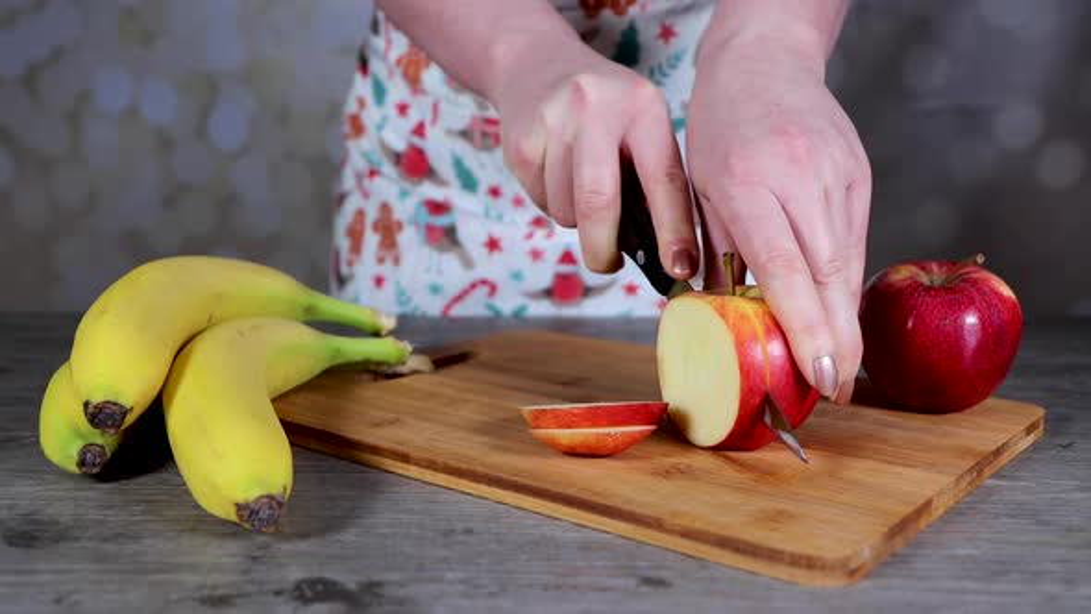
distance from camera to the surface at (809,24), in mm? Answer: 971 millimetres
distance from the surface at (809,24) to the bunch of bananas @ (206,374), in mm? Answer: 372 millimetres
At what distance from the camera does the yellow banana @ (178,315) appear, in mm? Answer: 888 millimetres
